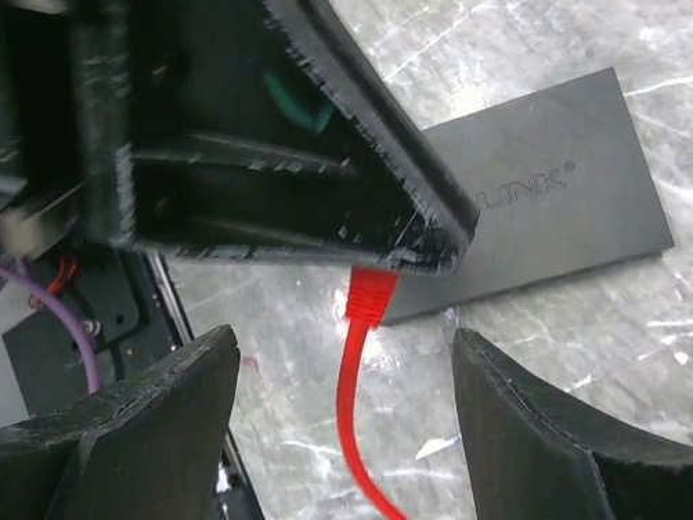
Q1. Compared with the red plastic plug, does the switch need the focus ring turned more toward minimum focus?
A1. No

Q2. To slide the switch to the nearest side edge of the photo, which way should it move, right or left?
A2. Right

Q3. Switching this landscape shot to portrait by rotating it 90 degrees to the left, is the red plastic plug above or below the switch?
A3. Below

Q4. If the photo were a map with north at the top, would the switch be south of the red plastic plug?
A4. No

